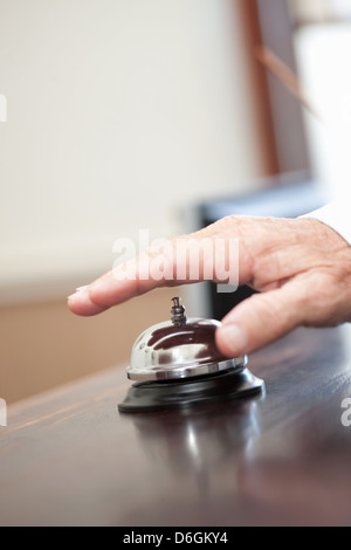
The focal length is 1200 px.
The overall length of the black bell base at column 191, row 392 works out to 3.3 inches.
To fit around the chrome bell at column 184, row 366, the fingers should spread 3.1 inches.
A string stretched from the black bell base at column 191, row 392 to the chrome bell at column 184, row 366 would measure 0.6 inches.
